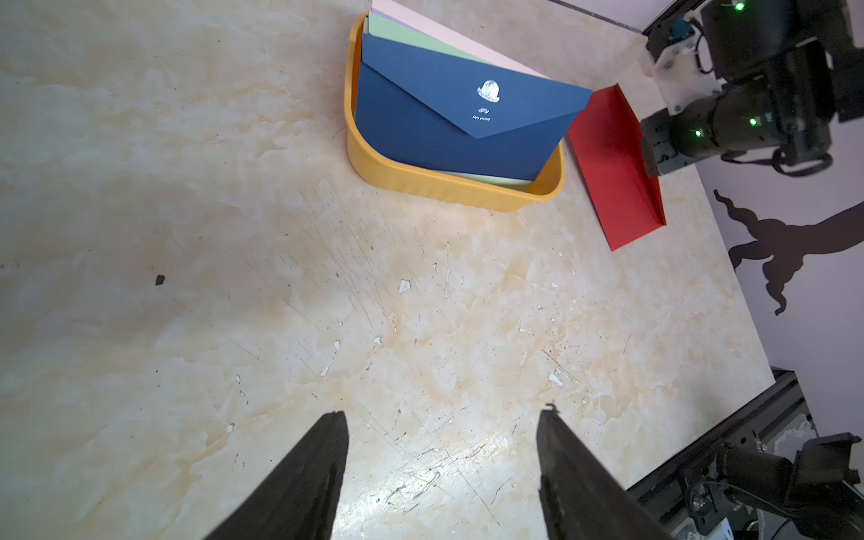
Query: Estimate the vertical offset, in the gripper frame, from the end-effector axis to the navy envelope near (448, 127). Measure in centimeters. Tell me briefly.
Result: Shift 6.4 cm up to line up.
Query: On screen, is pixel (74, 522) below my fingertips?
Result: Yes.
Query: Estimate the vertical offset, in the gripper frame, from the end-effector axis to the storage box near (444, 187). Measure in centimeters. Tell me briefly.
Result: Shift 1.2 cm up to line up.
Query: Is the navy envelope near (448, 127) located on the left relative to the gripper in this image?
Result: No.
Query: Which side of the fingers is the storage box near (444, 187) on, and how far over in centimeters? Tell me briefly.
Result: Close to 0.9 cm to the right.
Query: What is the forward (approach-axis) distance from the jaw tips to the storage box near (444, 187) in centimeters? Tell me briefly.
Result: Approximately 23.4 cm.
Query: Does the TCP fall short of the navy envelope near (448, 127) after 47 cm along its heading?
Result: No.
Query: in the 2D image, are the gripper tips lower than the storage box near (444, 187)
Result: Yes.
